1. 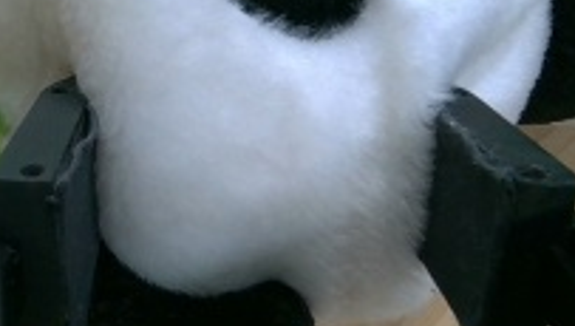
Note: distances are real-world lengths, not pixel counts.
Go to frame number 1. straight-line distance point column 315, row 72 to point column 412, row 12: 16mm
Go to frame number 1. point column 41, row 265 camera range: 70mm
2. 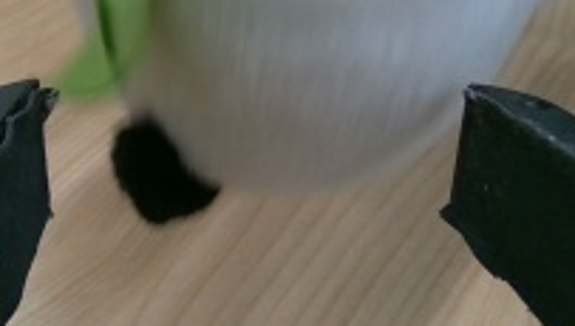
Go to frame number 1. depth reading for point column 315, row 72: 94mm
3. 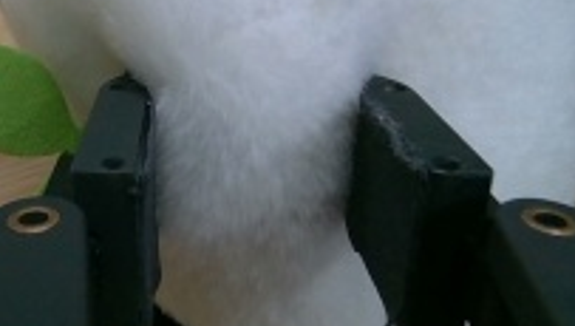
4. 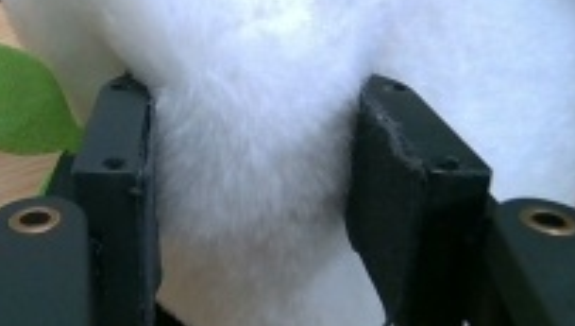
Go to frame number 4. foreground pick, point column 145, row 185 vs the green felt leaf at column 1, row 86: Point column 145, row 185
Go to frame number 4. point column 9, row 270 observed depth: 60mm
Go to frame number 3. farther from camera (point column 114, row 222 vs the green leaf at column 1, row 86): The green leaf at column 1, row 86
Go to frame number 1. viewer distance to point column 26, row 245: 69mm
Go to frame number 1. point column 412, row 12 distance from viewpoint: 93mm
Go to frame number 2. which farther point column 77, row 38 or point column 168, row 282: Point column 77, row 38
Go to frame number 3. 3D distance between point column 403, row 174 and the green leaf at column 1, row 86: 76mm
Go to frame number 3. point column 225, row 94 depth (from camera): 91mm
